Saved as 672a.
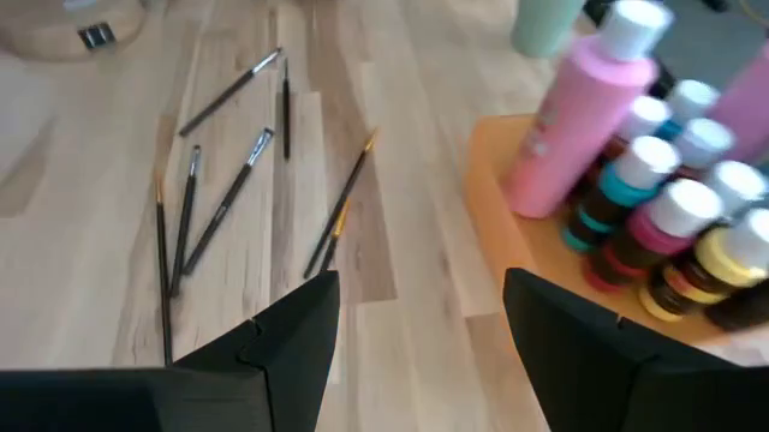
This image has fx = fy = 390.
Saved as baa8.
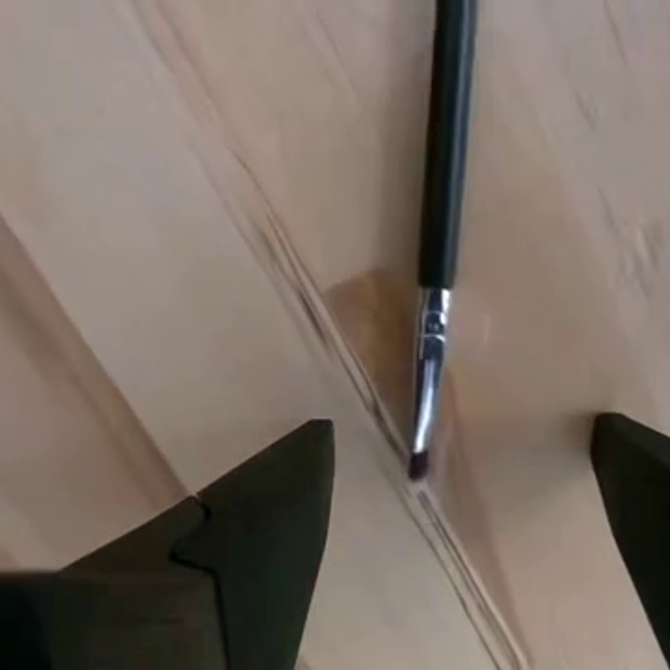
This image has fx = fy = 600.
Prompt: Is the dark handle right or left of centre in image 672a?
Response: left

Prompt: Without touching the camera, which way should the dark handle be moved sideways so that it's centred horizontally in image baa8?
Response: left

